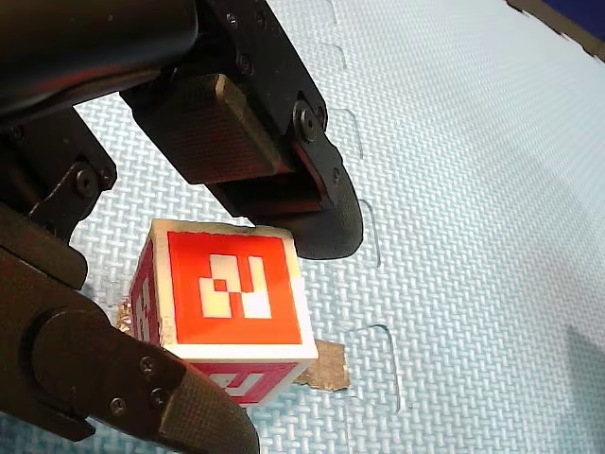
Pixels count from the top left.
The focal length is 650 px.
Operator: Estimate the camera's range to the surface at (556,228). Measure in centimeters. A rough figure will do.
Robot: In this image, the depth of the surface at (556,228) is roughly 30 cm.
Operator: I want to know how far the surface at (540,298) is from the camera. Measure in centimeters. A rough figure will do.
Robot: The surface at (540,298) is at a depth of 26 cm.
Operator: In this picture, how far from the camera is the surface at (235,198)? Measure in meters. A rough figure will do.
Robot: Along the camera's viewing axis, the surface at (235,198) is 0.15 m out.
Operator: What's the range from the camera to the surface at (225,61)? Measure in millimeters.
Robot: The z-distance from the camera to the surface at (225,61) is 105 mm.
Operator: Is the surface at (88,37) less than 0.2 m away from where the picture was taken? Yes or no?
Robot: Yes.
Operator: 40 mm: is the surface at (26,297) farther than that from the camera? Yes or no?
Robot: Yes.
